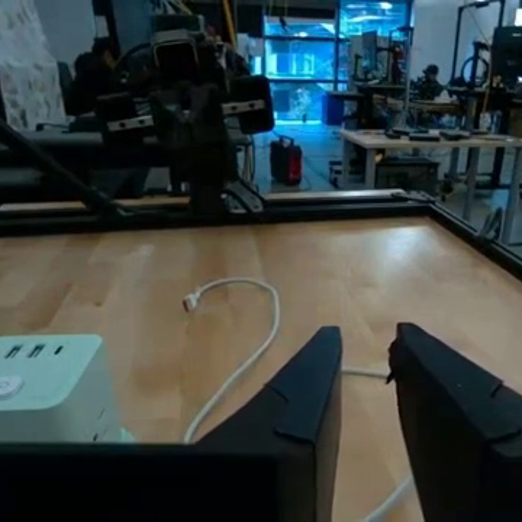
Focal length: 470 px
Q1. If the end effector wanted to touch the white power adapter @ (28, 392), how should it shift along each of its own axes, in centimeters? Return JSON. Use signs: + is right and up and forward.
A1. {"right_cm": -14.9, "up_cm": -8.1, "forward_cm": 8.9}

